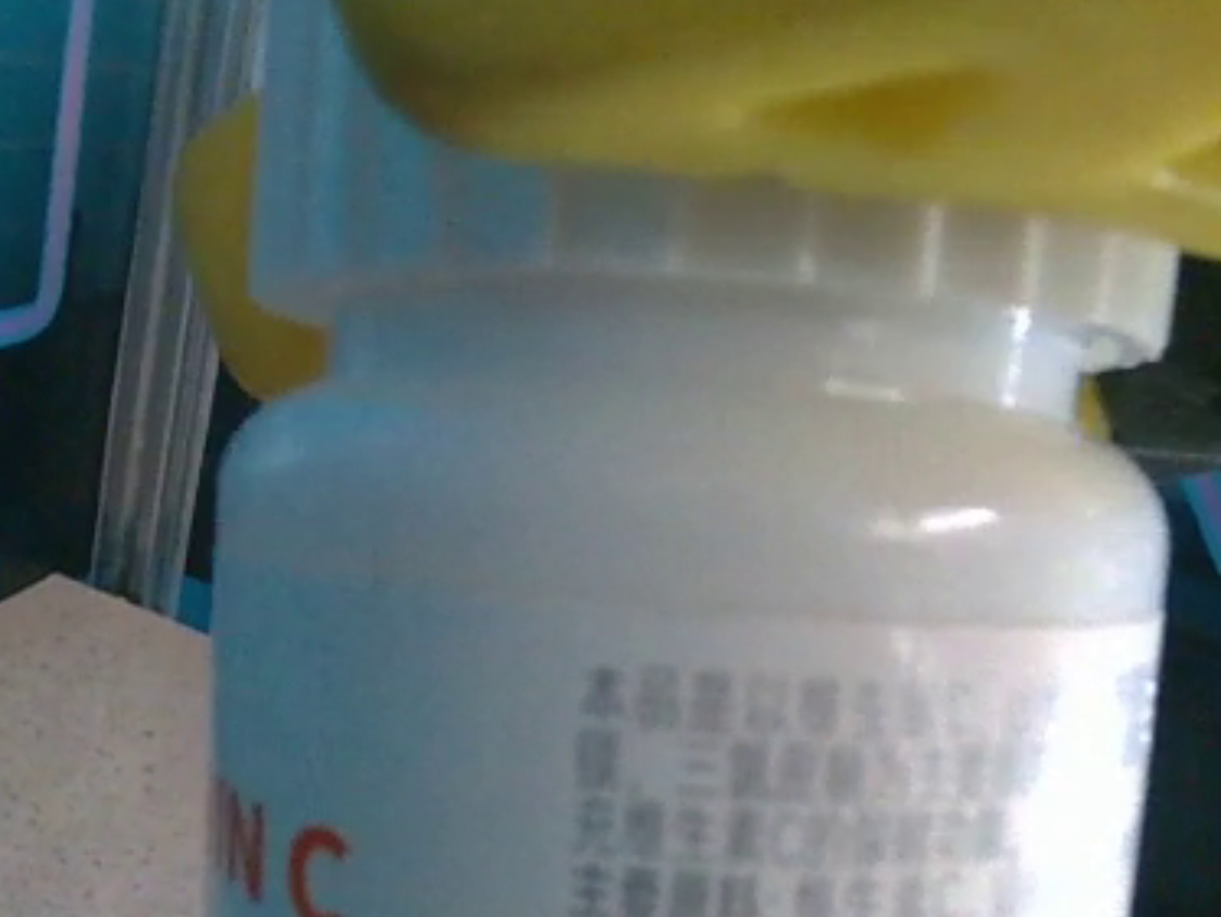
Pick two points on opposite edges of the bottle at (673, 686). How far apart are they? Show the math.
Actual size ~ 4.1 cm
Opposite edges: (214, 669), (1153, 705)
Size in pixels = sqrt((1153 - 214)**2 + (705 - 669)**2) = 940 px
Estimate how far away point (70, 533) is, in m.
0.69
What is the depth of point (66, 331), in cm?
61.9
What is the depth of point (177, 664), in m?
0.65
